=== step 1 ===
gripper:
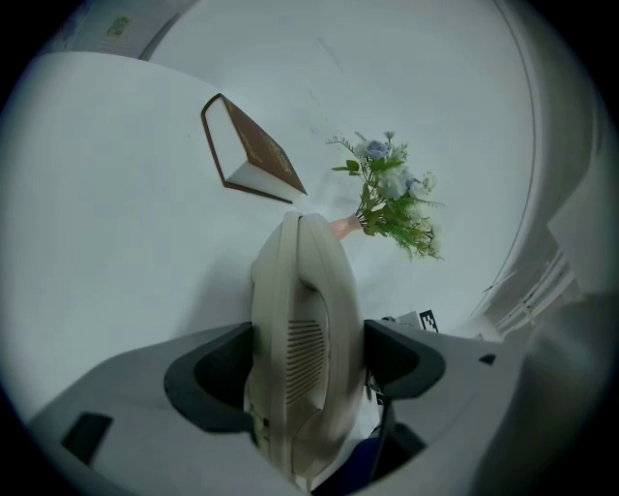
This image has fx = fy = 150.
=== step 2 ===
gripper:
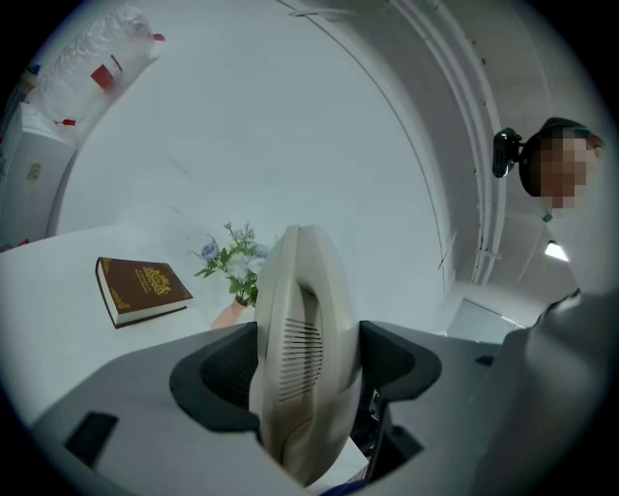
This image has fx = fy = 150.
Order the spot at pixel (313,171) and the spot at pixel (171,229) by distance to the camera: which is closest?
The spot at pixel (171,229)

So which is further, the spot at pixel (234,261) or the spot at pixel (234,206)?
The spot at pixel (234,206)

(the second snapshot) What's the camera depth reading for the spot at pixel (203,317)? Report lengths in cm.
Roughly 37.4 centimeters

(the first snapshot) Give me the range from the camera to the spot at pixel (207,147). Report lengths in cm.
Roughly 14.8 centimeters

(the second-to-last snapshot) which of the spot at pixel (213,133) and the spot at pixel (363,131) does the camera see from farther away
The spot at pixel (363,131)

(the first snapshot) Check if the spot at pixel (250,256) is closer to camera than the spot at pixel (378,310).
Yes

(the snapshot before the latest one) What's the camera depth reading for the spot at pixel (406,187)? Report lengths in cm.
Roughly 24.1 centimeters

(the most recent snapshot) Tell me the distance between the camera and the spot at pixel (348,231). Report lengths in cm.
Roughly 65.9 centimeters

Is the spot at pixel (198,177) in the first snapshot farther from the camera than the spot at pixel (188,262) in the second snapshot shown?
No

